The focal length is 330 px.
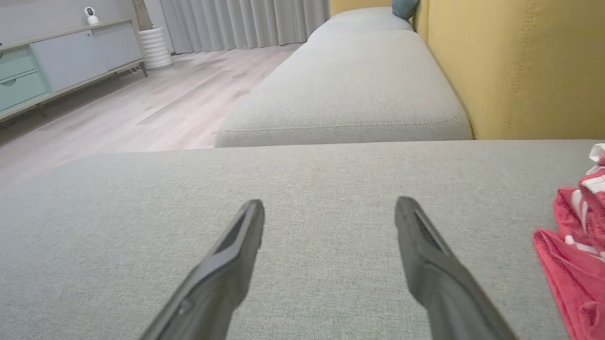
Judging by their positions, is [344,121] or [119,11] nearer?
[344,121]

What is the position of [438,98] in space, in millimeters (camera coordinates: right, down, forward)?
(291, -155, 686)

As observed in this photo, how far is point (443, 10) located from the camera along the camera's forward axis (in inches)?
41.19

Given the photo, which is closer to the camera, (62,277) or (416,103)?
(62,277)

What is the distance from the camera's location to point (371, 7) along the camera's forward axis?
8.084 feet

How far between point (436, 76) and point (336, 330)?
76.8 centimetres

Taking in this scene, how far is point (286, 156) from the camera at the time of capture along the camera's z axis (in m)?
0.476

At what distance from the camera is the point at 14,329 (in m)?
0.275

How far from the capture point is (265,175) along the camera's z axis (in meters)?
0.423

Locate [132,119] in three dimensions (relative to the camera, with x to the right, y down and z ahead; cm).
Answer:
(-101.9, -30.4, 203.3)

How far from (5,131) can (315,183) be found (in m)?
2.662

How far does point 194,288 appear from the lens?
7.2 centimetres

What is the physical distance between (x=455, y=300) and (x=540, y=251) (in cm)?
23.5

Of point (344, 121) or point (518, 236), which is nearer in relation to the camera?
point (518, 236)

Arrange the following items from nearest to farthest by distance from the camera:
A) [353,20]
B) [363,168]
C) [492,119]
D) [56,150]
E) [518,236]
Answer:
[518,236] < [363,168] < [492,119] < [56,150] < [353,20]

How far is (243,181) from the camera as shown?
16.40 inches

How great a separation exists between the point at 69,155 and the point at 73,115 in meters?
0.833

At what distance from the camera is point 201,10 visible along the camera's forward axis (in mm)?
3840

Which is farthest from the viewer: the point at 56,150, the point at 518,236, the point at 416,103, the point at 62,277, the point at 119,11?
the point at 119,11

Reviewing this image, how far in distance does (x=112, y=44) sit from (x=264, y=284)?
10.174ft

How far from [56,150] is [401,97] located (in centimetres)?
181.1

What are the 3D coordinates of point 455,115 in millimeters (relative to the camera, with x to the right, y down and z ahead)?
(309, -109, 639)

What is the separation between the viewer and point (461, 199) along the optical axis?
315 mm
